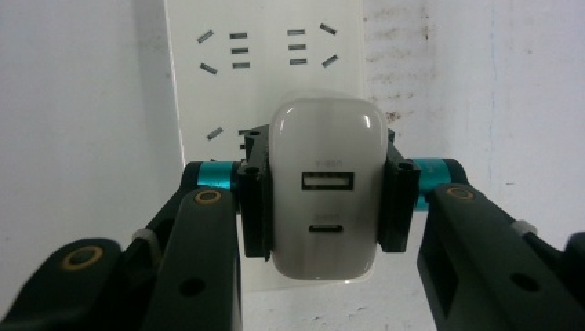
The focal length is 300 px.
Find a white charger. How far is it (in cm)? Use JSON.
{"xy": [327, 142], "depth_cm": 8.8}
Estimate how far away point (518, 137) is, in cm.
17.3
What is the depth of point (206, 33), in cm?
13.0
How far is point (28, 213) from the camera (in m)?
0.161
